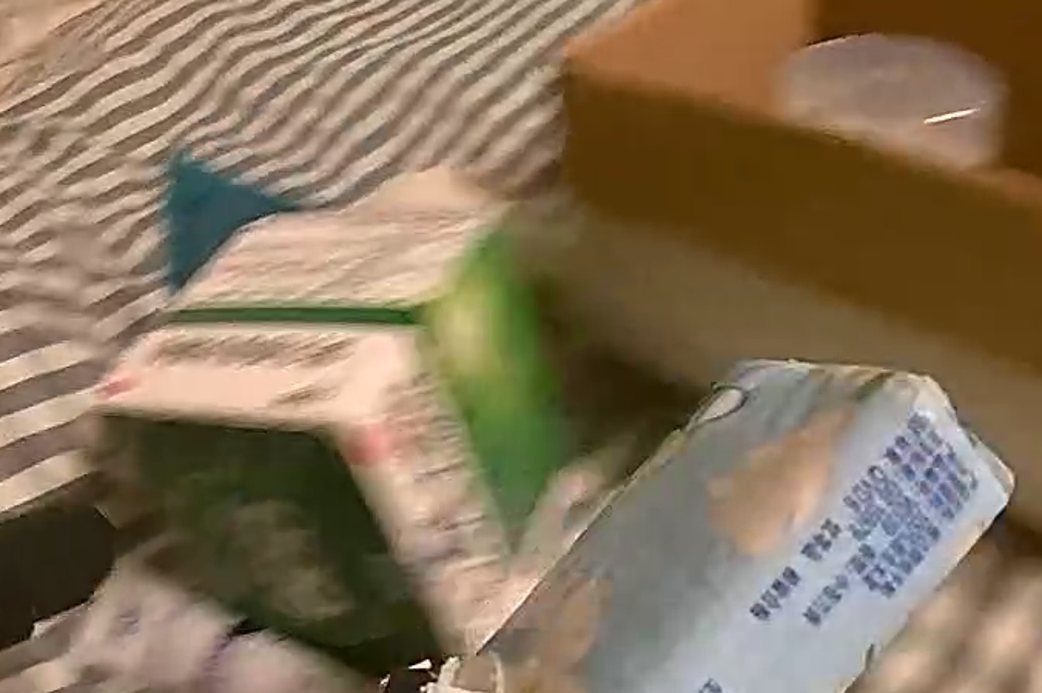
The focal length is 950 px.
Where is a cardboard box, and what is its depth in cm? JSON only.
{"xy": [335, 425], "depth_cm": 17.3}
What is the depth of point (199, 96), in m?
0.450
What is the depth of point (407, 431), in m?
0.189
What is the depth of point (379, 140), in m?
0.419
